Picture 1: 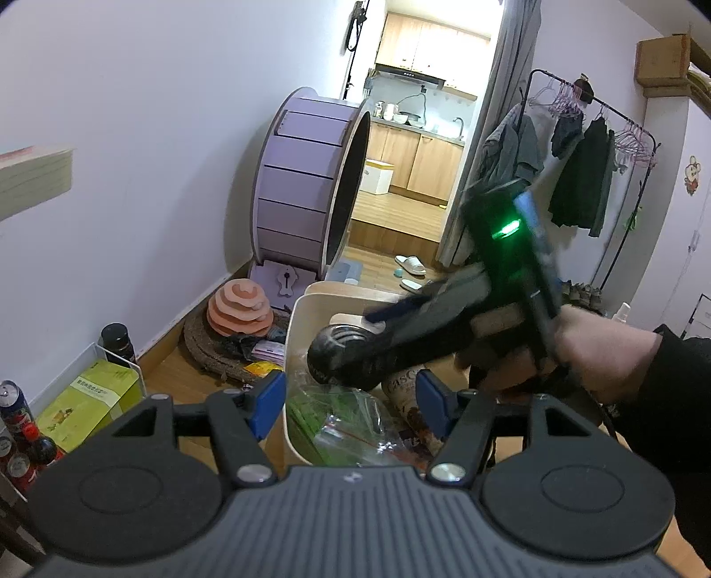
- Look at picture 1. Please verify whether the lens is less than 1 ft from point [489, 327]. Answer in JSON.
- {"result": true}
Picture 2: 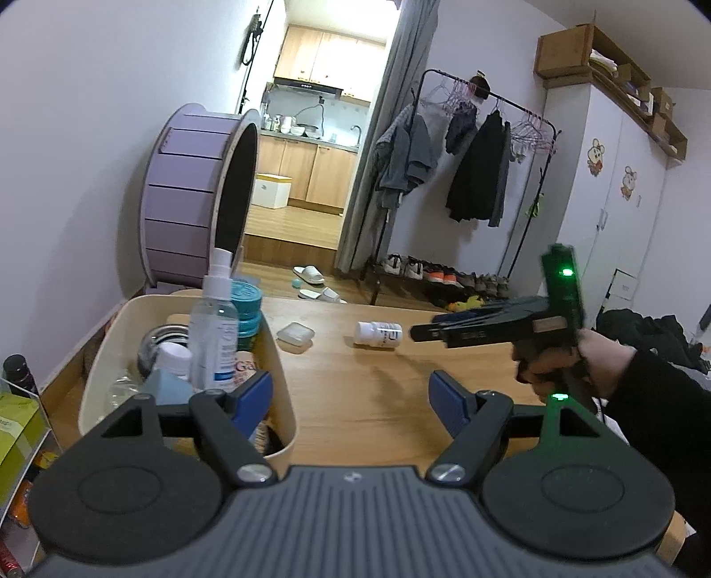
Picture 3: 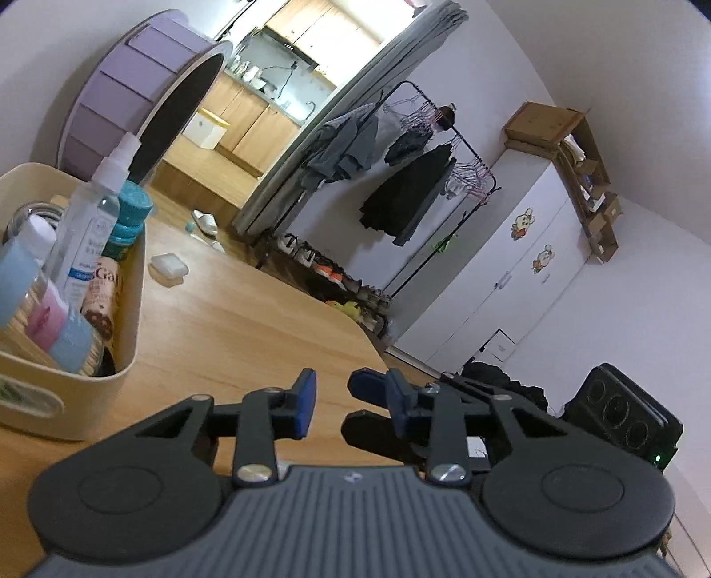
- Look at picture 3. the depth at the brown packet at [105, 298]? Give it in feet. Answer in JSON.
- {"result_ft": 0.6}
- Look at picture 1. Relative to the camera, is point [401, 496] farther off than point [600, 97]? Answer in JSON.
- {"result": false}
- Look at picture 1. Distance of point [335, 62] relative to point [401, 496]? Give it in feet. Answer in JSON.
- {"result_ft": 7.5}
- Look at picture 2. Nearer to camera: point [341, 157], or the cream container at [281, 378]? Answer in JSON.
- {"result": "cream container at [281, 378]"}
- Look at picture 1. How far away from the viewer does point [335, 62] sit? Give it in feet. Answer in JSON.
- {"result_ft": 5.7}
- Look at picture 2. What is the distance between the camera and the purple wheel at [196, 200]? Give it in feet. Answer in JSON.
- {"result_ft": 3.1}
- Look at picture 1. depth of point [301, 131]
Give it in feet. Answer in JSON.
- {"result_ft": 3.3}
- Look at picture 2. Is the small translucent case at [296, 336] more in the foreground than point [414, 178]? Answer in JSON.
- {"result": true}
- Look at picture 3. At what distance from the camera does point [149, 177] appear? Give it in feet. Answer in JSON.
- {"result_ft": 4.3}
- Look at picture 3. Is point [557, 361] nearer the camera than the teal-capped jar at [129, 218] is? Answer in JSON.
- {"result": false}
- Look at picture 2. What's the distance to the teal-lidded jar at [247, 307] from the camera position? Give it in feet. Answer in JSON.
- {"result_ft": 0.9}
